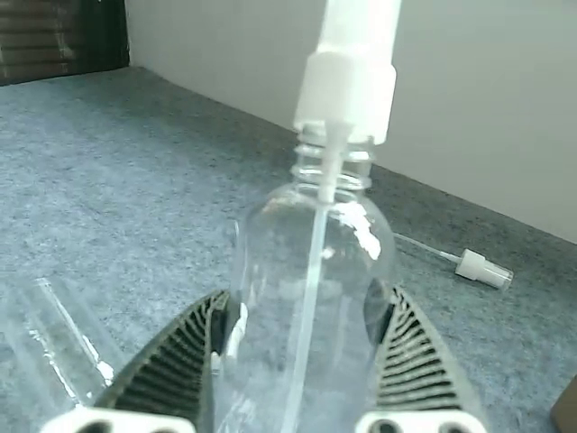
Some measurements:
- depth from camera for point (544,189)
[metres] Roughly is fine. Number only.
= 0.42
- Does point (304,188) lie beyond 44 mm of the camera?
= Yep.
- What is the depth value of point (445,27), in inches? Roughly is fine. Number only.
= 16
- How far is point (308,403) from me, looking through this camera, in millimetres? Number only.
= 104
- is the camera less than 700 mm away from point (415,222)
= Yep.
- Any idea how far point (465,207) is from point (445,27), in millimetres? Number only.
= 188
